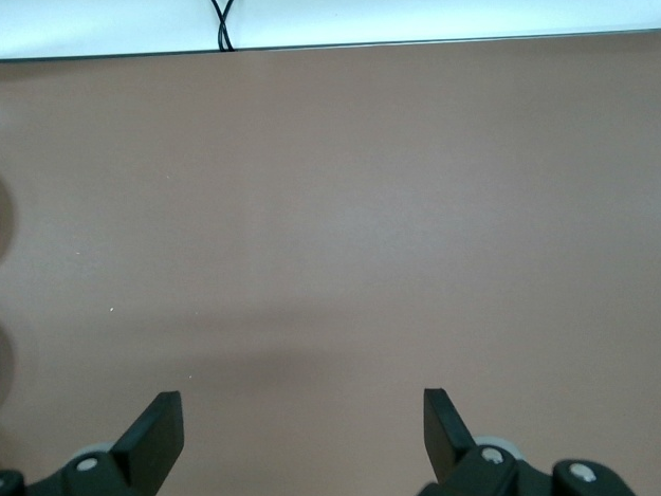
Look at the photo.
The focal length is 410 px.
Query: Check whether the distance from the camera to the point at <645, 248> is below 1000 mm.
Result: yes
Query: How far into the scene is the point at <304, 391>, counting from the camera?
Result: 622 mm
Query: Say how far the point at <347, 133> is from the point at <304, 391>.
Result: 401 mm
Query: I'd like the distance from the camera to the point at <340, 257>.
Result: 626 mm
Query: Estimate the distance from the camera to the point at <89, 363>.
Result: 625 mm
